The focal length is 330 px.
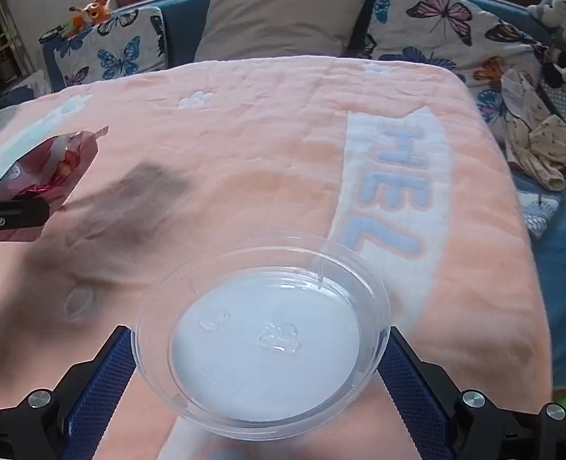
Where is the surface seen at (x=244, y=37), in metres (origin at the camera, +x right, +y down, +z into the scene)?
(-0.110, -0.603, 0.900)

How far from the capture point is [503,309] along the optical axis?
0.156 meters

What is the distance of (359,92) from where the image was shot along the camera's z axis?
33.2 centimetres

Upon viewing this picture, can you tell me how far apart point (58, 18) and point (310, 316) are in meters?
1.845

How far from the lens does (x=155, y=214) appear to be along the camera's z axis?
23.1 centimetres

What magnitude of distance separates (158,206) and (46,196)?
0.087 metres

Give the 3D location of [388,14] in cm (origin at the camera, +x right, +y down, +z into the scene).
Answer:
(33.1, -64.8, 80.3)

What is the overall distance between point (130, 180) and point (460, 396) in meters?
0.277

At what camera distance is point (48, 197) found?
0.575 ft

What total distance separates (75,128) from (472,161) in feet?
1.522

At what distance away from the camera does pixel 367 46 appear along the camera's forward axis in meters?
0.892

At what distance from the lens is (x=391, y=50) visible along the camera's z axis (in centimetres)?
84.5

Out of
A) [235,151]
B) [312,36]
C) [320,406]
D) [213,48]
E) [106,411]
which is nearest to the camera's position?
[106,411]

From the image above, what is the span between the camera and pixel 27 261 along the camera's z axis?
0.214 meters

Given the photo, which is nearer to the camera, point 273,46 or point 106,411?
point 106,411

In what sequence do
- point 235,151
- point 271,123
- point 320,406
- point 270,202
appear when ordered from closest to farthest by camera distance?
point 320,406
point 270,202
point 235,151
point 271,123

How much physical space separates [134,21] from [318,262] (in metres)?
1.291

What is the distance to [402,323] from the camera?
0.532 feet

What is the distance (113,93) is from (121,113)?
9.8 centimetres

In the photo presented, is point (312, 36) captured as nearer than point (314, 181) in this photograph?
No

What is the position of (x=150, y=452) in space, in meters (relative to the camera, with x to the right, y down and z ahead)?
(-0.063, 0.109, 0.125)

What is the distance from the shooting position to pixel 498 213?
20.4 cm

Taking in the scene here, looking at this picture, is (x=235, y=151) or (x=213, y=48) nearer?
(x=235, y=151)
